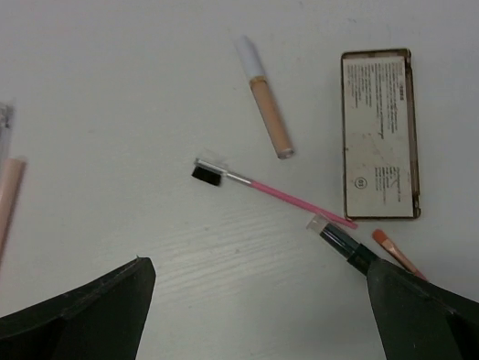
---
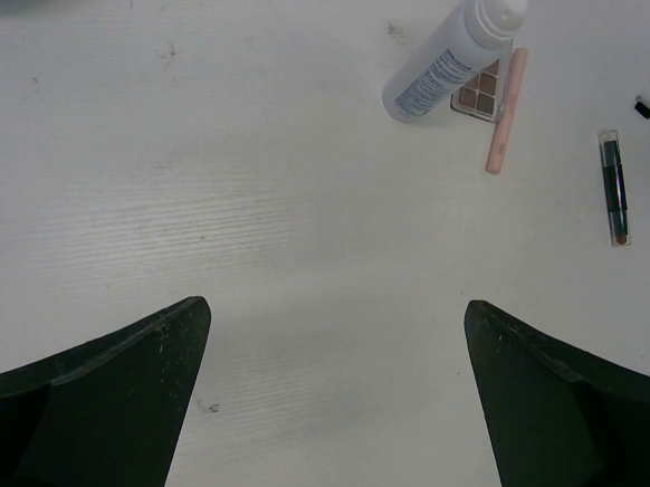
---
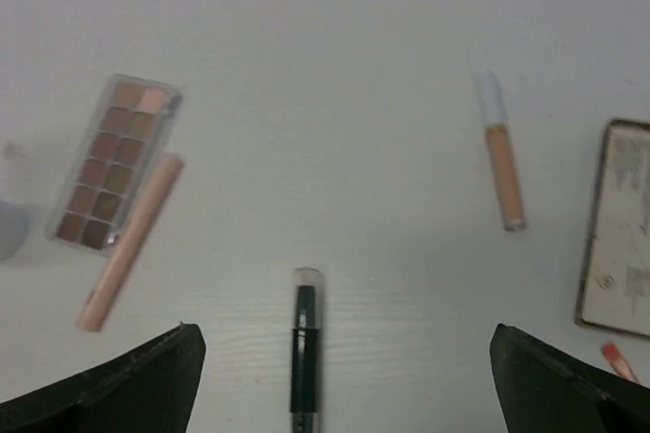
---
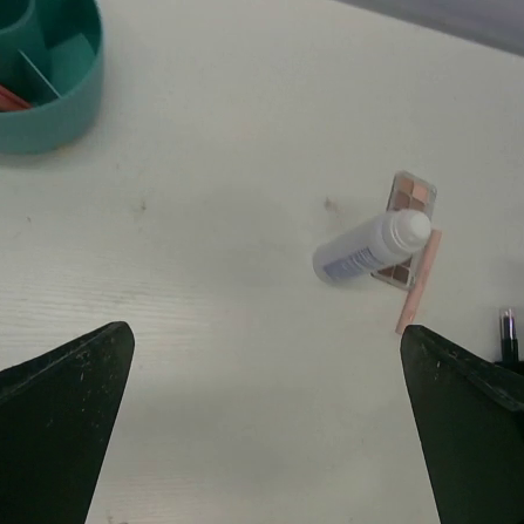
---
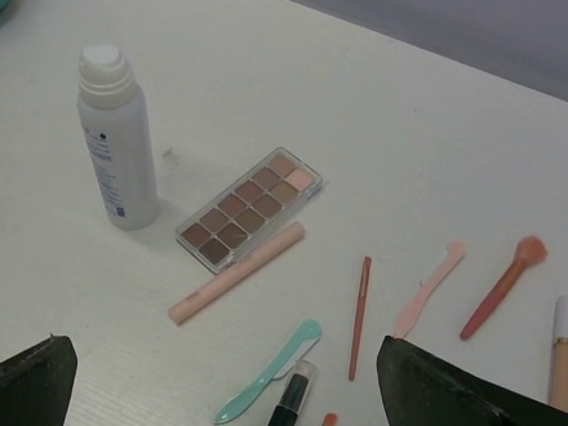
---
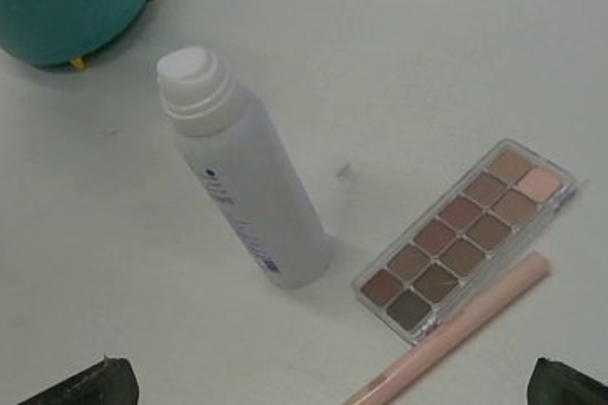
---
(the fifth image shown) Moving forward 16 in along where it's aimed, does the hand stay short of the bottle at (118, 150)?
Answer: no
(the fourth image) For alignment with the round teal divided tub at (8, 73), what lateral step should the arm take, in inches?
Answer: left: 7.7
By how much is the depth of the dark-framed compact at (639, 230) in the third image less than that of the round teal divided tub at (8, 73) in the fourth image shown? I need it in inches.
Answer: 2.2
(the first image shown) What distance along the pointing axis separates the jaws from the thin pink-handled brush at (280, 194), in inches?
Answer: 4.2
